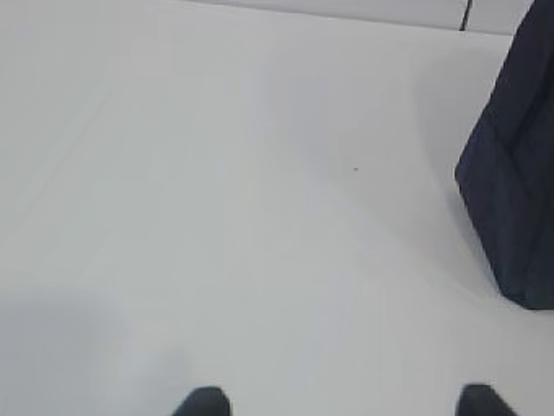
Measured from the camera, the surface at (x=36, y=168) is 473 mm away.
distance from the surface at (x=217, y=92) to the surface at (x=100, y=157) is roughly 108 mm
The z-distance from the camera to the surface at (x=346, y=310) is 404 mm.
